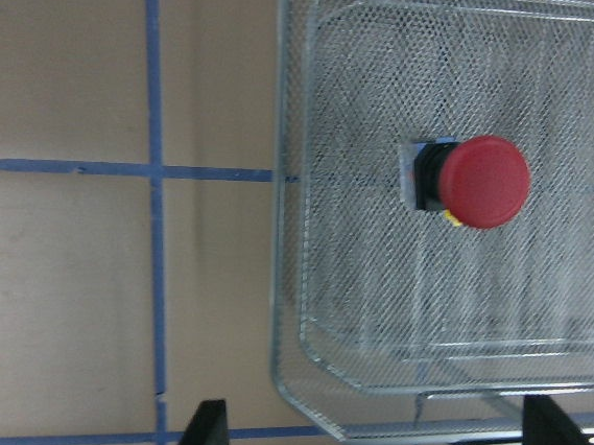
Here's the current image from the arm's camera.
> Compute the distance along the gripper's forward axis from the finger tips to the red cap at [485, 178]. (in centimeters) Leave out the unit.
5.1
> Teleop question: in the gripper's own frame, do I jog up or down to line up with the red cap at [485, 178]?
up
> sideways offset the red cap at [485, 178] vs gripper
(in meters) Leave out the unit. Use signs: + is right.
+0.050
